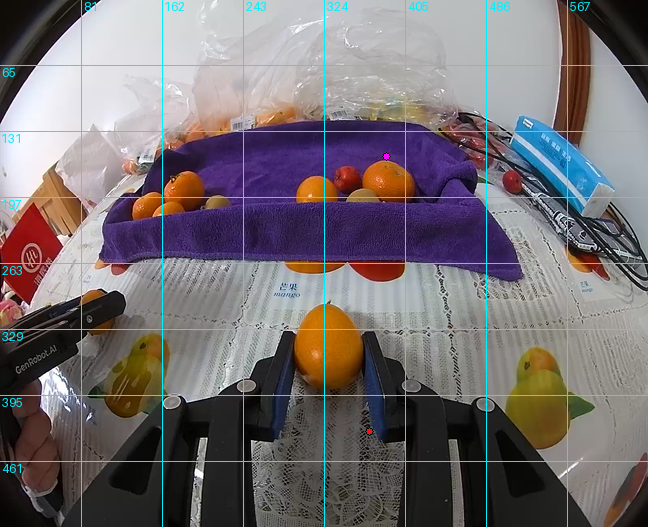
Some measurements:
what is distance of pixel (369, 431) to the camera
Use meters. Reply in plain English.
That's 0.096 m.
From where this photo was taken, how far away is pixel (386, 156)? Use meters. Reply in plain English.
I'd say 0.263 m.
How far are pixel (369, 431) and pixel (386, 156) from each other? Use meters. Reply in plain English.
Best guess: 0.273 m.
